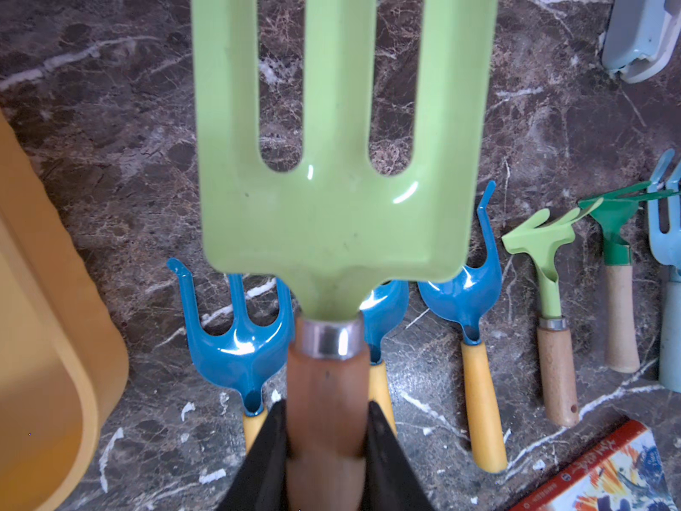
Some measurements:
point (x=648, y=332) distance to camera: 30.5 cm
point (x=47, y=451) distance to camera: 16.7 cm
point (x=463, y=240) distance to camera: 6.8 cm
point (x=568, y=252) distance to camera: 27.0 cm
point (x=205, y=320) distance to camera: 19.1 cm
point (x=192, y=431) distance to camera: 19.5 cm
